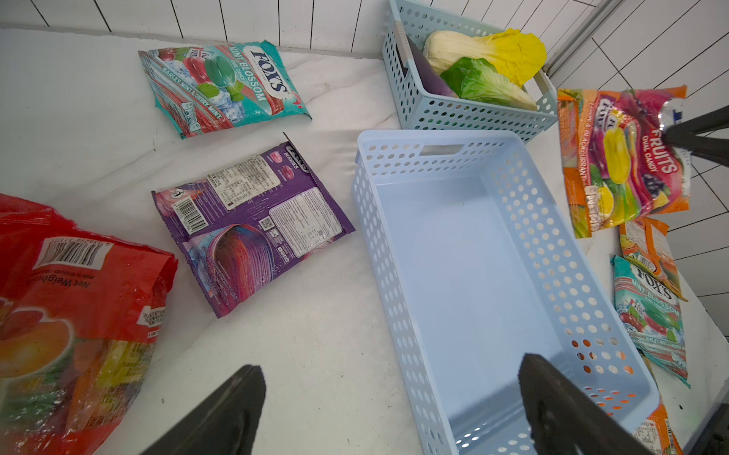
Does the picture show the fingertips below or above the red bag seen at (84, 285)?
below
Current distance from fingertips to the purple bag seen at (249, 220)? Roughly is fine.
approximately 8 inches
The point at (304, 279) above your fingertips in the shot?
yes
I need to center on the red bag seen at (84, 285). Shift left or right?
left
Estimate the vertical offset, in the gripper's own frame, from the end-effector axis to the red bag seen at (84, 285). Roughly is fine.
down 1 inch
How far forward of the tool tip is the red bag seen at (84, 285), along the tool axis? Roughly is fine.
approximately 3 inches
